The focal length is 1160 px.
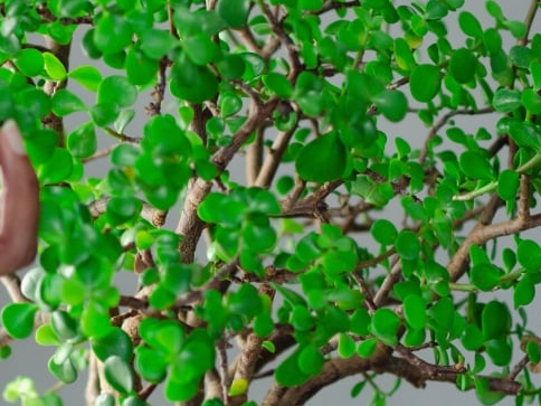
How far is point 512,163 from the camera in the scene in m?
1.02

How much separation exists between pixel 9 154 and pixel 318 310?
26cm

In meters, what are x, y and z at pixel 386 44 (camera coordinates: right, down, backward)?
(0.09, -0.12, -0.90)

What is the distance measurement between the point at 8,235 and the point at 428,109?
0.55 meters

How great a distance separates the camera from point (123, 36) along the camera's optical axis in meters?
0.73

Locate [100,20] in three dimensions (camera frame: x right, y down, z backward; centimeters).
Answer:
(-11, -12, -74)

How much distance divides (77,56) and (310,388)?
1550mm

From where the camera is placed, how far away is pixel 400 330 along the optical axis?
1075mm

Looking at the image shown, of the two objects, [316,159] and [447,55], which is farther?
[447,55]

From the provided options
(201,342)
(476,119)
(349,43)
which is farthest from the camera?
(476,119)

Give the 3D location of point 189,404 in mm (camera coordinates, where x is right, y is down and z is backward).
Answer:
(-77, 191, -1098)

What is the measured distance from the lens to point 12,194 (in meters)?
0.67

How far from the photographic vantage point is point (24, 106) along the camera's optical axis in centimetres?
76

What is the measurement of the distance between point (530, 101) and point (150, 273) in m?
0.35

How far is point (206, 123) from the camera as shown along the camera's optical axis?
3.22 ft

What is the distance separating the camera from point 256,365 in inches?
42.1

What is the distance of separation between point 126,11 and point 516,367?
502 mm

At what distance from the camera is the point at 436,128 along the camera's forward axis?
1.10 meters

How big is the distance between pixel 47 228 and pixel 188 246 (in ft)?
0.91

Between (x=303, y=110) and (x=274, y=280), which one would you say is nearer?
(x=303, y=110)

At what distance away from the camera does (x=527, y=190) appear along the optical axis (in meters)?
0.98

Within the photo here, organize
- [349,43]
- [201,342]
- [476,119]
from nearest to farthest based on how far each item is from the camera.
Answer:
[201,342] → [349,43] → [476,119]

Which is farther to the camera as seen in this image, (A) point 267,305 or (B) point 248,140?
(B) point 248,140
